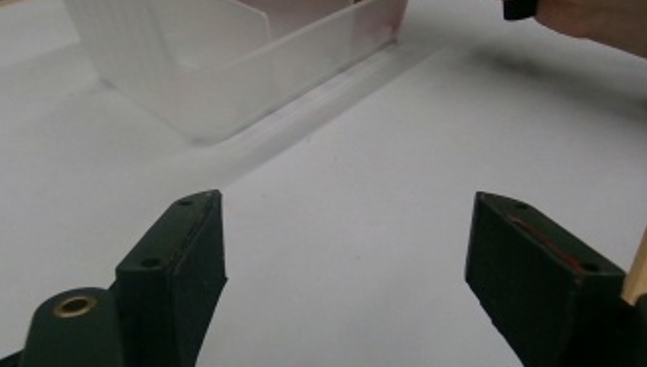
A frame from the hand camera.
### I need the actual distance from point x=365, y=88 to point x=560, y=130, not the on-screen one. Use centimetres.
13.1

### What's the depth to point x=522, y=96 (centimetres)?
31.7

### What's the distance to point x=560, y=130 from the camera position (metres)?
0.288

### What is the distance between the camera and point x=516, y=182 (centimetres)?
24.8

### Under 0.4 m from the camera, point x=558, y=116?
Yes.

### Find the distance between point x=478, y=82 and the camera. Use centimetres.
32.7

